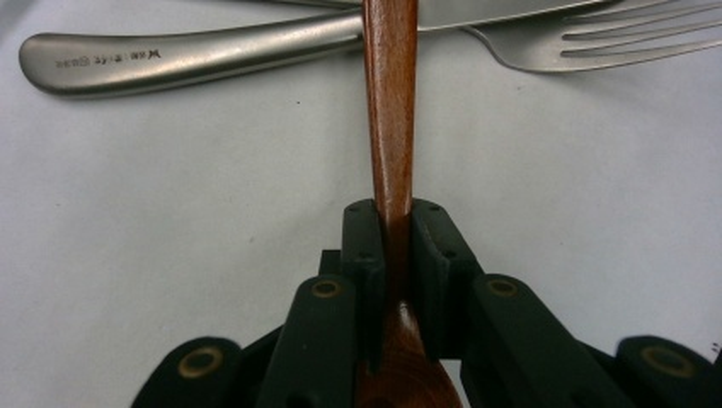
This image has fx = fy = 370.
1. For this image, determine the depth of the spot at pixel column 601, row 230. Report lengths in centimetres. Answer in JSON.
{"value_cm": 11.9}
2. Camera-to-spot at pixel column 634, row 60 range, in centimetres? Answer in JSON.
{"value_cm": 11.9}
3. What's the depth of the spot at pixel column 256, row 337 in this frame, in centimetres? Answer in JSON.
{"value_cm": 10.7}
4. Checking: how far is the spot at pixel column 109, row 89 from my camera right now, in centimetres? Answer in JSON.
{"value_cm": 10.8}
5. How far does the camera sit from the spot at pixel column 557, row 109, in centimetres? Answer in JSON.
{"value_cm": 12.1}
